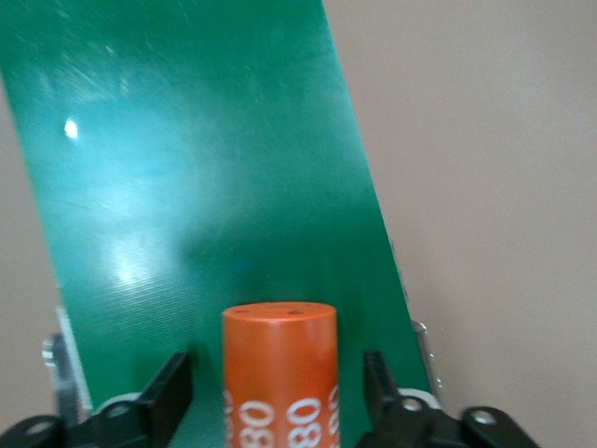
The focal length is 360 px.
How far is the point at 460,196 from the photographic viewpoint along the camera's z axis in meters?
0.260

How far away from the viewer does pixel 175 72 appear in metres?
0.166

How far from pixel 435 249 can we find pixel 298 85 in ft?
0.497

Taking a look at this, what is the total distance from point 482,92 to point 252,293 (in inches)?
9.00

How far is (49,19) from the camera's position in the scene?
0.528ft

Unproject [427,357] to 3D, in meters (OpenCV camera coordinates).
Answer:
(0.066, 0.068, 0.188)

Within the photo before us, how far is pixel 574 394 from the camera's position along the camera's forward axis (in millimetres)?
261

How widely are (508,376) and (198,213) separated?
0.799 ft

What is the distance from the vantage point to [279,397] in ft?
0.384

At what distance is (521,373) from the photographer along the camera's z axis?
0.257 m

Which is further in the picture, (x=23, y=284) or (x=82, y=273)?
(x=23, y=284)

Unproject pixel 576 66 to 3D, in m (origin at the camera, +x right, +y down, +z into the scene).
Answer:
(0.213, -0.125, 0.278)

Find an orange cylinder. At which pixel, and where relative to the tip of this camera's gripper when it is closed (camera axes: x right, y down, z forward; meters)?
(279, 373), offset (0.003, -0.015, -0.047)

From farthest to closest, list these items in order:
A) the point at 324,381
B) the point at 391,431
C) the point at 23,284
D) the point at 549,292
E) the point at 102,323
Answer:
the point at 549,292 > the point at 23,284 > the point at 102,323 > the point at 324,381 > the point at 391,431

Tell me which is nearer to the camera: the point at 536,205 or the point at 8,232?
the point at 8,232

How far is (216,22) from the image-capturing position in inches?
6.66

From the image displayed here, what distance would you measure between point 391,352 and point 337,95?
126mm

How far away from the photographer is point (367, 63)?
257 mm
